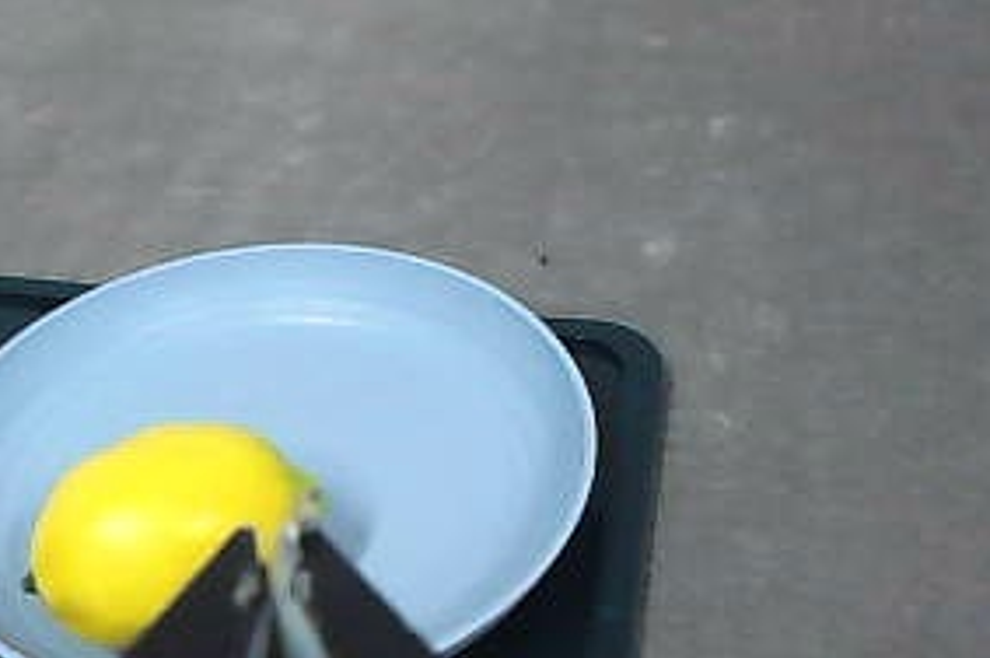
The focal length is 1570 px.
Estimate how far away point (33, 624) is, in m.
0.432
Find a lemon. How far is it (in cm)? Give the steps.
Pixel: (152, 516)
Edge pixels: (36, 596), (273, 448)
Size in pixels = sqrt((273 - 36)**2 + (596 - 448)**2) = 279 px
Real size ~ 7.3 cm
Depth = focal length * real size / size in pixels = 1570 * 7.3 / 279 = 41.1 cm
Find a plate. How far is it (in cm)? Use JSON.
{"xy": [407, 397], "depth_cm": 50.0}
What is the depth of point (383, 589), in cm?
44.2
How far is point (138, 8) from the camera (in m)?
0.760
